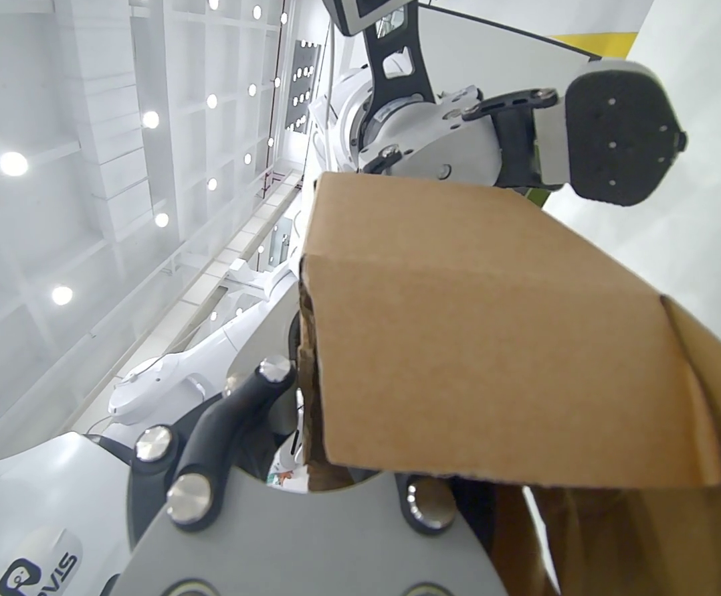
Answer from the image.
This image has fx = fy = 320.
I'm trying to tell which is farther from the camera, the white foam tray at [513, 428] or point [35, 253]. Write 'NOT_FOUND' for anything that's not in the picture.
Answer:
NOT_FOUND
